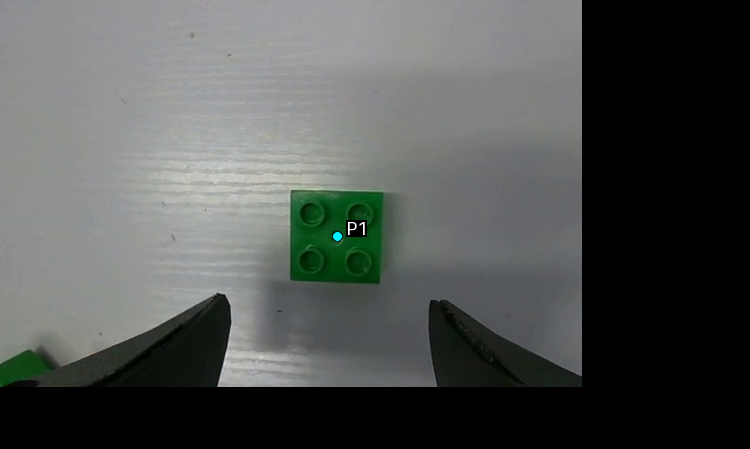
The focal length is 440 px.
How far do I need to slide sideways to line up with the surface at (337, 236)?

right by 0.3 cm

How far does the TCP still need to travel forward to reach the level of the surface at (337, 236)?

about 2.4 cm

